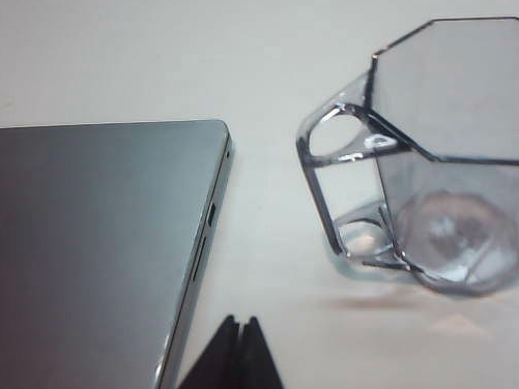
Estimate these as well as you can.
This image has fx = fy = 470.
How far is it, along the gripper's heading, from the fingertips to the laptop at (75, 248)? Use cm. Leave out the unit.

12.5

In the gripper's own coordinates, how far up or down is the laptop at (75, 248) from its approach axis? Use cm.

down 9.4

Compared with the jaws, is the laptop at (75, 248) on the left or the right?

left

